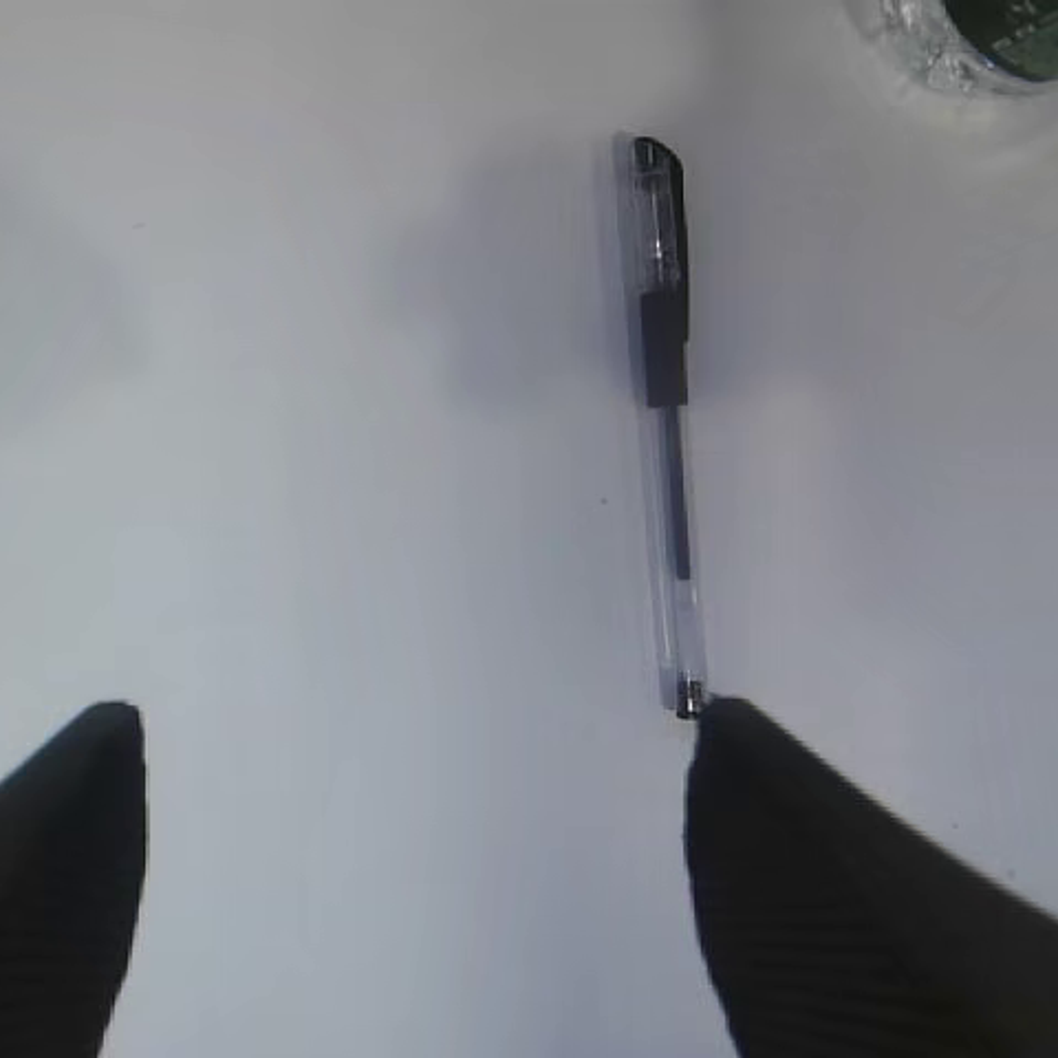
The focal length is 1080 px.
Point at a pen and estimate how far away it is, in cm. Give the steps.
Position in the image: (664, 417)
Edges: (646, 138), (682, 717)
Size in the image = sqrt((682 - 646)**2 + (717 - 138)**2) = 580 px
Actual size ~ 15.1 cm
Depth = focal length * actual size / size in the image = 1080 * 15.1 / 580 = 28.1 cm
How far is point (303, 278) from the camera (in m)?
0.275
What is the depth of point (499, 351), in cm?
28.1
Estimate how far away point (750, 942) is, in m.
0.101
